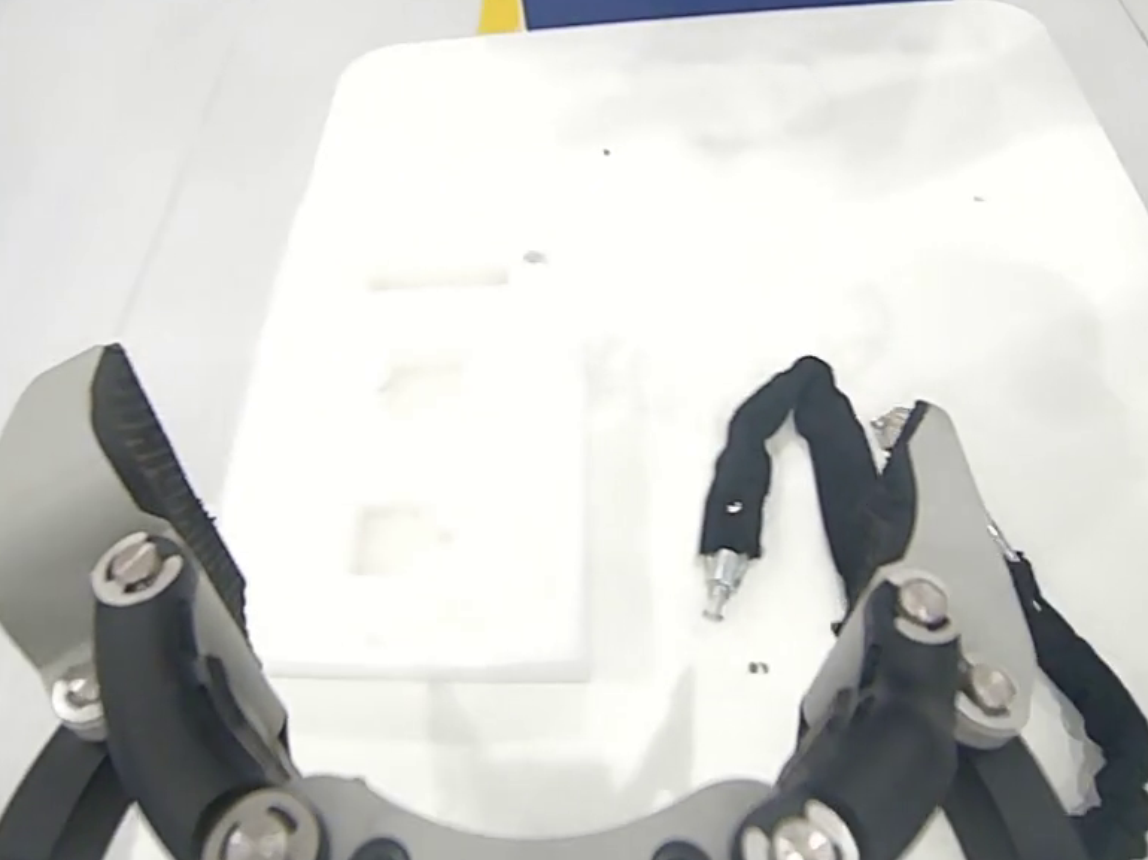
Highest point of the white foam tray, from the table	1.5 inches.
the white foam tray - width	7.8 inches.
